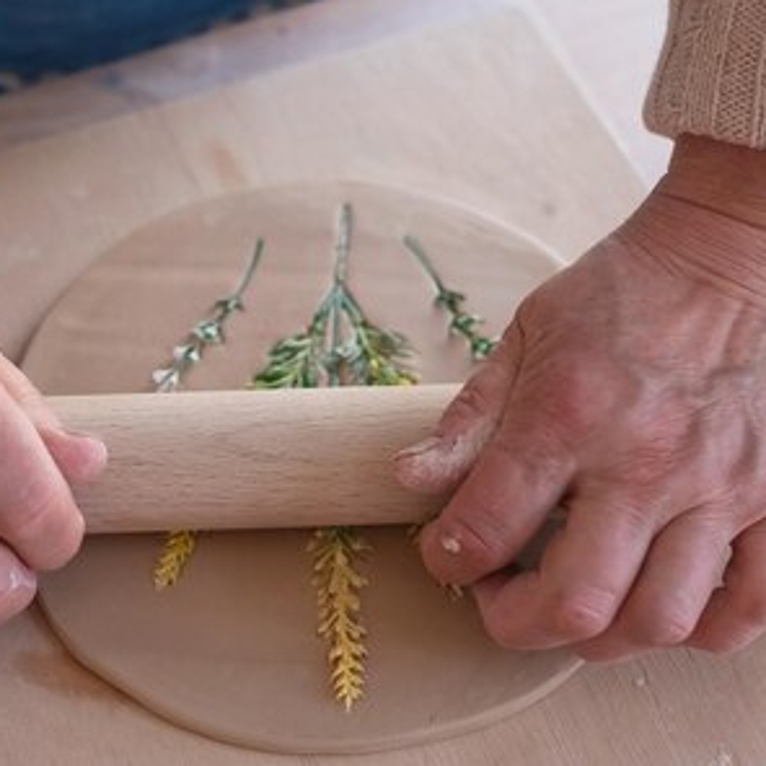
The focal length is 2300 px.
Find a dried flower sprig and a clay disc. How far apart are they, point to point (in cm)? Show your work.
Dried flower sprig: pixel (340, 366), depth ≈ 81.8 cm
Clay disc: pixel (262, 578), depth ≈ 77.6 cm
Gap across the image ≈ 7.7 cm
Depth gap = 81.8 − 77.6 = 4.2 cm
Distance = √(gap across the image² + depth gap²) = √(7.7² + 4.2²) = 8.8 cm
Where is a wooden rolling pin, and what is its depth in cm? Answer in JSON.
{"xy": [296, 456], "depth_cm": 75.7}
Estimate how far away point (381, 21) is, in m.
0.947
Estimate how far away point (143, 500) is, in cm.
75.7
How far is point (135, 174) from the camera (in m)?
0.887
